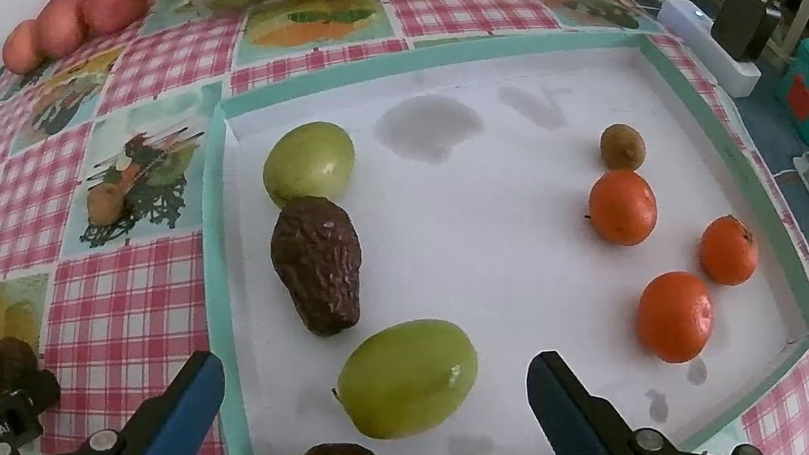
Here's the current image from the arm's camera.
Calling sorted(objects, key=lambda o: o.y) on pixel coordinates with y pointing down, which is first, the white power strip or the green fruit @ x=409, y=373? The white power strip.
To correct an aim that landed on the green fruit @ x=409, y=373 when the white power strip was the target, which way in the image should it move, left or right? Right.
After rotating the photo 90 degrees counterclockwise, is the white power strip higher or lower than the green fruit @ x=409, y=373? Higher.
